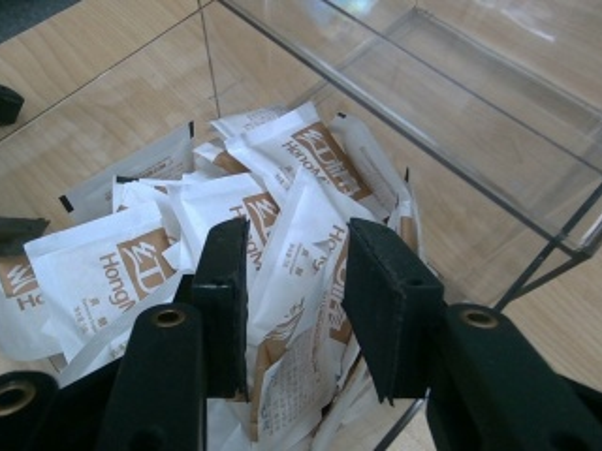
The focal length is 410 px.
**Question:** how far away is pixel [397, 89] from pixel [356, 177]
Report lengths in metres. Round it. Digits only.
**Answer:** 0.12

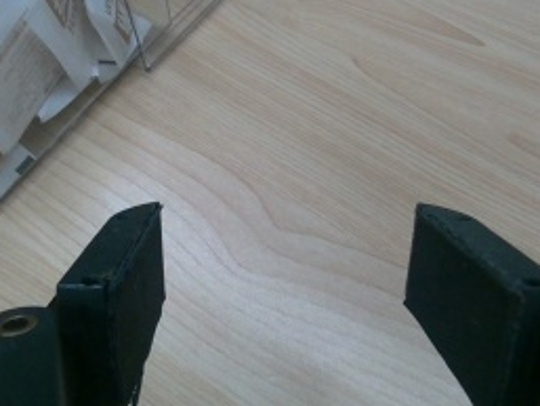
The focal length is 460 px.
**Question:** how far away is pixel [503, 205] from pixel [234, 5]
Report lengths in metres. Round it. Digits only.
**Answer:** 0.19

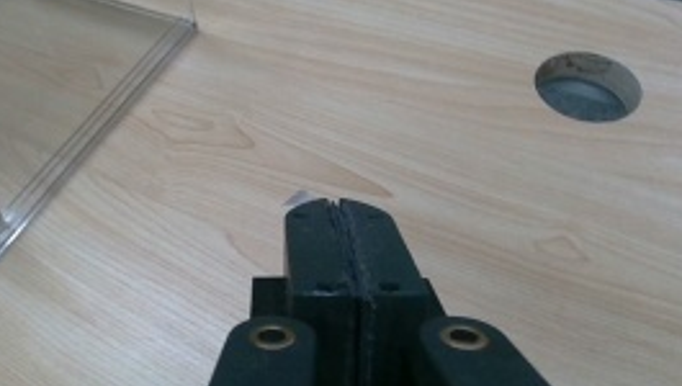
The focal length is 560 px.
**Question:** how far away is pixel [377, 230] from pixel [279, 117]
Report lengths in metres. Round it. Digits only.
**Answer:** 0.19

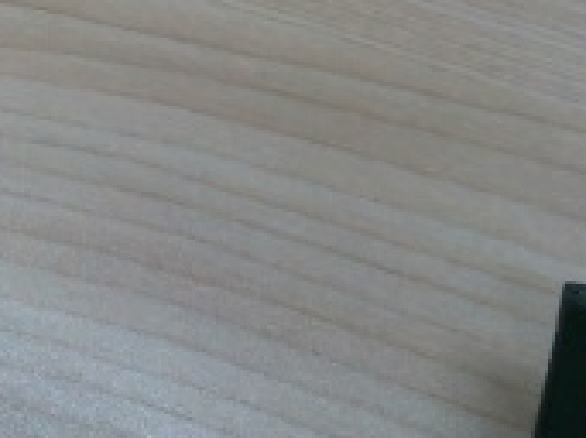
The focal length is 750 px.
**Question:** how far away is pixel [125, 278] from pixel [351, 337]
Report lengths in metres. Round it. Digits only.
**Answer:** 0.03

